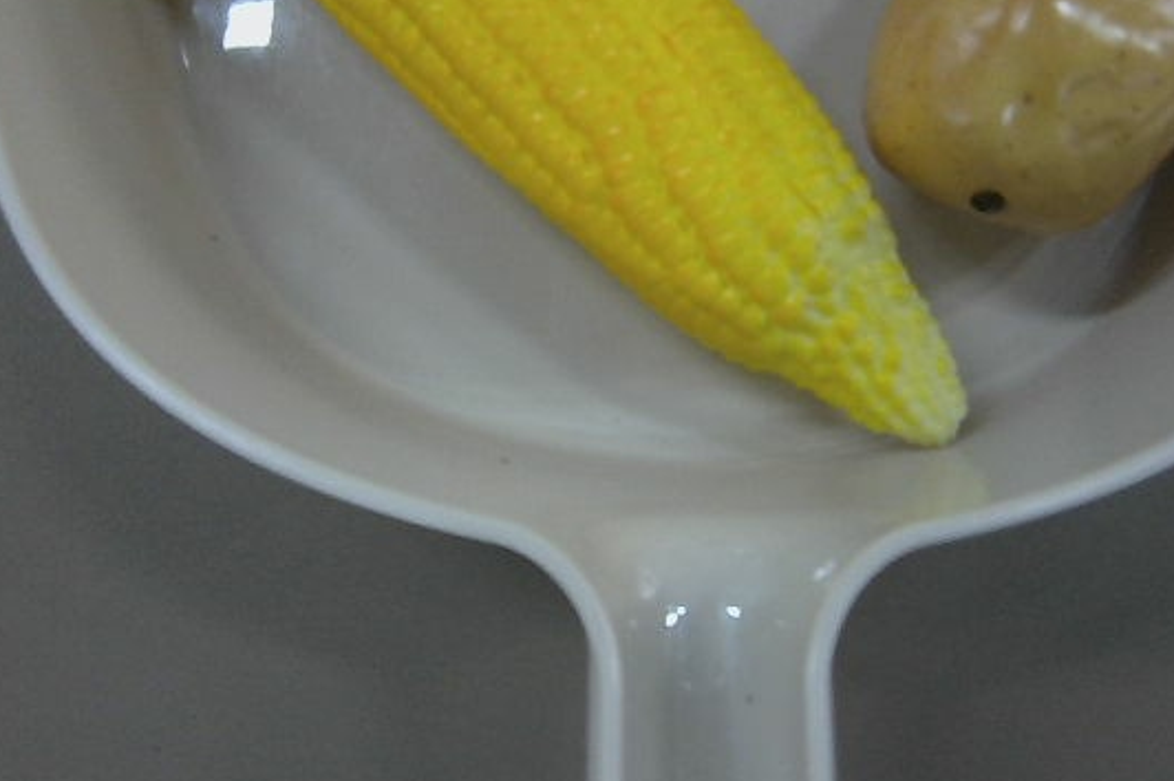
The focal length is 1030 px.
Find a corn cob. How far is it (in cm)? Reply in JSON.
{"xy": [543, 9], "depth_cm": 15.9}
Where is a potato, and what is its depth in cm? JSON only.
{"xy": [1069, 16], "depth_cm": 14.9}
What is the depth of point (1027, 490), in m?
0.147
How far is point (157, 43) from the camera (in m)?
0.193
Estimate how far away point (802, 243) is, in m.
0.163
